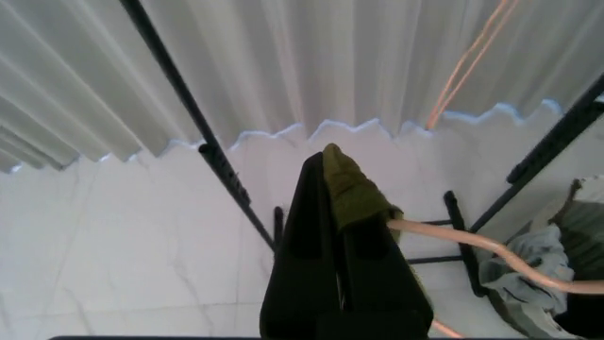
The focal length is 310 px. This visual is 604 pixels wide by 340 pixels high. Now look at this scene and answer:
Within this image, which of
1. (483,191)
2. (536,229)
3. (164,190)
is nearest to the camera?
(536,229)

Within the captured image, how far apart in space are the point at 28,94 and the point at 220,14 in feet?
2.972

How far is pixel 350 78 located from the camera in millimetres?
1236

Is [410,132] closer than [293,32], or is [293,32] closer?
[293,32]

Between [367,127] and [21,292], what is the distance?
1.712 metres

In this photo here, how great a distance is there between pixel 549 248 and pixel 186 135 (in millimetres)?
1464

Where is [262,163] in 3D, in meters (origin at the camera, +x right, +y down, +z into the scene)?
(-0.192, -0.036, 1.468)

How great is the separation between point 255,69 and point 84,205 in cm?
108.2

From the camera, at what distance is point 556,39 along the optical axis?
1.121m

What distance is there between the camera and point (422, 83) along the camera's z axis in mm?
1270

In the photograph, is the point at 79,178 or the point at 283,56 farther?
the point at 79,178

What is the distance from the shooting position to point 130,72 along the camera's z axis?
1.207m

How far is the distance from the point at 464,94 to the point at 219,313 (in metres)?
1.387

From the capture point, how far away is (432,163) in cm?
136.3

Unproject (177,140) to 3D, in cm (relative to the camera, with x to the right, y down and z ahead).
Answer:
(-66.1, -16.4, 160.0)

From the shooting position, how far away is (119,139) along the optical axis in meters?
1.496

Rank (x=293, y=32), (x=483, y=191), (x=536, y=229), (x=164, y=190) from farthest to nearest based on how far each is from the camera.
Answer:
(x=164, y=190)
(x=483, y=191)
(x=293, y=32)
(x=536, y=229)

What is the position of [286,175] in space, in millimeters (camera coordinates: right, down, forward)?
(-76, 18, 1422)

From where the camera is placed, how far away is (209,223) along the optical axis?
134.1cm

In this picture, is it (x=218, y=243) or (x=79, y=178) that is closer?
(x=218, y=243)

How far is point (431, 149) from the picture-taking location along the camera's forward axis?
1.400 metres

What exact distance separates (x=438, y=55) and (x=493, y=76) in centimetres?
29.5

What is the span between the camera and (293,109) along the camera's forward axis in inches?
55.36
